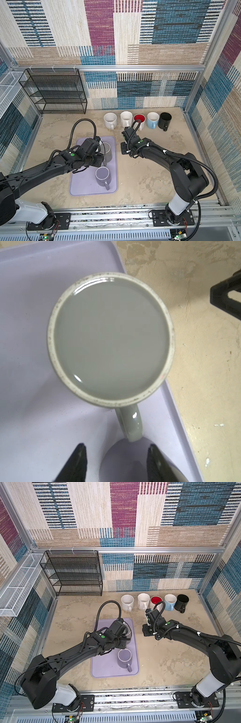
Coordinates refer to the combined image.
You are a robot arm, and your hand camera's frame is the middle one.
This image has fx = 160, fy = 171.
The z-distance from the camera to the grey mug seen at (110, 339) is 9.5 cm.
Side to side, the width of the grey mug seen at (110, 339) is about 7.5 cm.
